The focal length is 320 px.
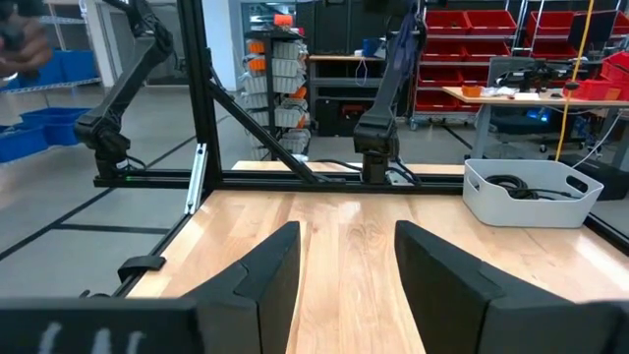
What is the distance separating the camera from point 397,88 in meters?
0.671

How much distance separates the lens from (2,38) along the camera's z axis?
39.1 cm

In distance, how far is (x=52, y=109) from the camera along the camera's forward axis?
2.978 meters

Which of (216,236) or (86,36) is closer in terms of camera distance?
(216,236)

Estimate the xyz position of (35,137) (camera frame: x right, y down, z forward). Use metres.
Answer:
(-2.377, -0.345, 2.667)

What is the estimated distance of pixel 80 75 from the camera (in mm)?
3053

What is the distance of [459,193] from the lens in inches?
26.05

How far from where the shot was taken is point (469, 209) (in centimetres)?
60.5

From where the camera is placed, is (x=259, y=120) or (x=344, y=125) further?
(x=344, y=125)

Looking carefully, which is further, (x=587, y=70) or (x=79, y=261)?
(x=587, y=70)

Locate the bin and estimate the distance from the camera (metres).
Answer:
(532,193), 0.567 metres

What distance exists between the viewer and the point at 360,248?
1.628 feet

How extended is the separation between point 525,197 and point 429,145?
3.024 m

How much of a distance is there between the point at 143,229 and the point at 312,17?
9.424ft

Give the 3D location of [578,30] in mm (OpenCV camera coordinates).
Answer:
(2543, -1420, 3040)

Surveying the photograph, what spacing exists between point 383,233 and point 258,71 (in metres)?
2.144

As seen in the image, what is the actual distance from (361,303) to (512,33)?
418.7cm

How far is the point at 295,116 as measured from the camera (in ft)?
8.854
